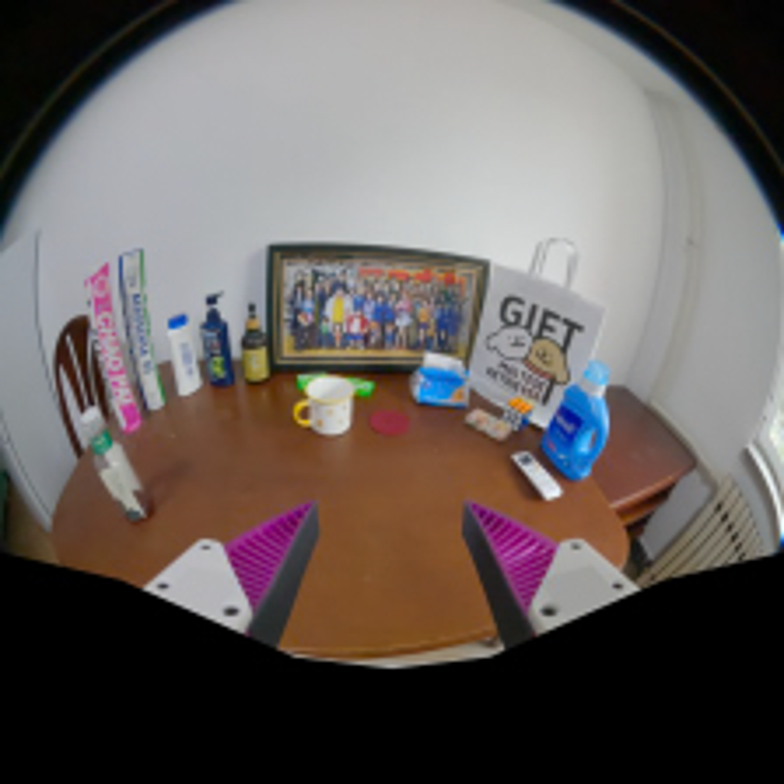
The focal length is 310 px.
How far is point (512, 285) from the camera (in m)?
0.653
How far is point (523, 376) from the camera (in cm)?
70.0
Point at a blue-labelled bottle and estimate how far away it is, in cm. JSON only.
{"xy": [579, 432], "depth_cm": 52.9}
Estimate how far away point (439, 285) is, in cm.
80.3
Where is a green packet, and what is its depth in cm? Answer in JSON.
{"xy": [362, 386], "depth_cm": 74.2}
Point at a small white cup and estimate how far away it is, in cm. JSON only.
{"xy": [327, 411], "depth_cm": 56.7}
